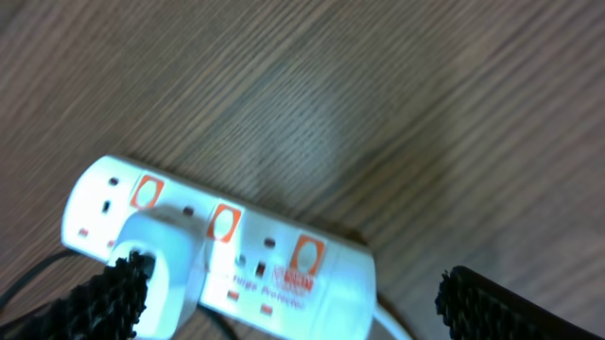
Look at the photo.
The spot at pixel (549, 132) sits 17.9 cm from the camera.
From where the picture was taken, the spot at pixel (39, 119) is about 22.7 cm away.
The distance from the camera to the spot at pixel (224, 316) is 21.2 cm.
The camera is separated from the spot at pixel (81, 158) by 22.4 cm.
In the real scene, the spot at pixel (343, 165) and the spot at pixel (326, 122) are separated by 3.0 cm, point to point.
Along the camera's viewing axis, the spot at pixel (326, 122) is 19.7 cm out.
In this image, the depth of the spot at pixel (343, 165) is roughly 19.7 cm.
The vector from the spot at pixel (224, 316) to the spot at pixel (81, 158) has a length of 15.5 cm.
